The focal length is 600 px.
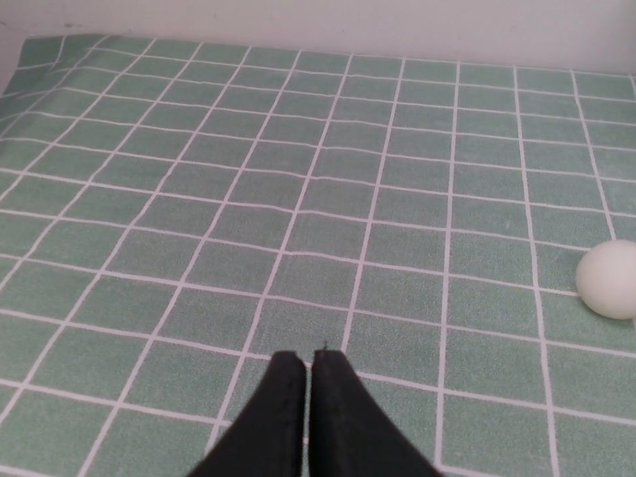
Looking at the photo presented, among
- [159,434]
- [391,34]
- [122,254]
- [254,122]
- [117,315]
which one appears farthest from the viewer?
[391,34]

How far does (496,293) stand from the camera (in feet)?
1.023

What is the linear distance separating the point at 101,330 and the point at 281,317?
88 millimetres

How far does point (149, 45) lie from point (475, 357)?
0.396m

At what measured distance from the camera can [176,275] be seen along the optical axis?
316 millimetres

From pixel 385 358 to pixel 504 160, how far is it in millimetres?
188

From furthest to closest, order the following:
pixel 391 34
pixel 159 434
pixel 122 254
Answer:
pixel 391 34
pixel 122 254
pixel 159 434

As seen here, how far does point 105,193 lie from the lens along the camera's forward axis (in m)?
0.367

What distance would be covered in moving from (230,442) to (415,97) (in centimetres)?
41.3

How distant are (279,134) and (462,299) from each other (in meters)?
0.184

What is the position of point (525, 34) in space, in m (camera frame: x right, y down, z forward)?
(0.166, -0.164, 0.492)

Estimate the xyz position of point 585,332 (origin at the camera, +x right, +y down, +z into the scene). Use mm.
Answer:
(128, 46, 294)

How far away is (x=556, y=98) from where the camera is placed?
46.4cm

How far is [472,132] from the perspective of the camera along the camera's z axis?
1.399 ft

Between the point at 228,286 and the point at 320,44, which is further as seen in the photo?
the point at 320,44

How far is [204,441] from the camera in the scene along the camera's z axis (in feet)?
0.807

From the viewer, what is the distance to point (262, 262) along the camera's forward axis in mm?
324

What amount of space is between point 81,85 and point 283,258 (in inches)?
10.00

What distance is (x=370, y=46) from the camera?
0.515 metres

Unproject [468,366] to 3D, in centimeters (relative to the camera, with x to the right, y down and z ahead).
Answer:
(6.9, 5.9, 27.7)

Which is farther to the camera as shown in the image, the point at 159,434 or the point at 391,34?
the point at 391,34

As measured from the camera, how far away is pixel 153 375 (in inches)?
10.58

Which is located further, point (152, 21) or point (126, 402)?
point (152, 21)
